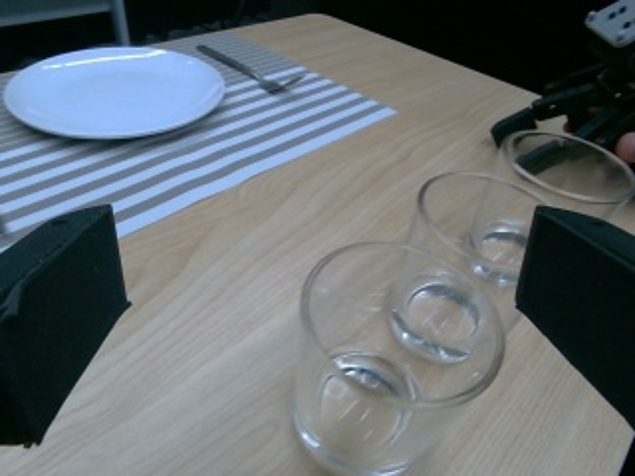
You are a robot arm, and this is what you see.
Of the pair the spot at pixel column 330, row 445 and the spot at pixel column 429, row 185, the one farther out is the spot at pixel column 429, row 185.
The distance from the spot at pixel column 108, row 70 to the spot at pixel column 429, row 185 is 40.5 centimetres.
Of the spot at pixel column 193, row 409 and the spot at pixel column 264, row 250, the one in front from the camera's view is the spot at pixel column 193, row 409.
